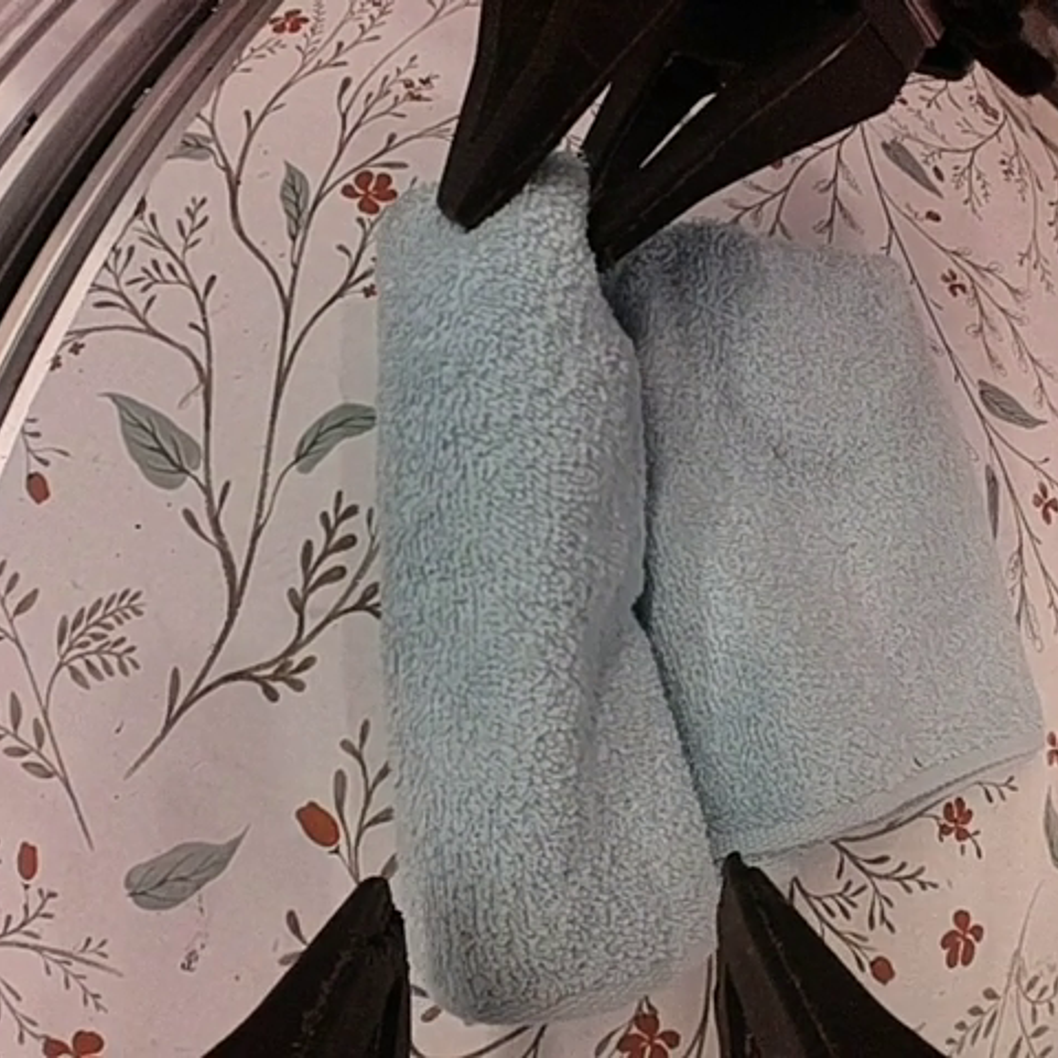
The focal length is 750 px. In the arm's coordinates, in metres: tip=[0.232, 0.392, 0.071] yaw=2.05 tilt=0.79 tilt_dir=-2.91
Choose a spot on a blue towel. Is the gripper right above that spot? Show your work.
Blue towel: pixel (697, 622)
Spot straight below the gripper: (544, 895)
Offset right in the picture ~ 0.038 m
Offset up in the picture ~ 0.048 m
Picture right, in the arm's axes = (cos(yaw), sin(yaw)) = (cos(2.05), sin(2.05)) = (-0.461, 0.887)
Picture up, in the arm's axes = (-sin(yaw), cos(yaw)) = (-0.887, -0.461)
Move = offset right * picture right + offset up * picture up = 0.038 * (-0.461, 0.887) + 0.048 * (-0.887, -0.461) = (-0.060, 0.012) m
Goal = tip + move = (0.232, 0.392) + (-0.060, 0.012) = (0.172, 0.404) m
Distance to move = sqrt((-0.060)**2 + 0.012**2) = 0.061 m
Lined up (within 0.02 m)? 0.061 >= 0.02, so no
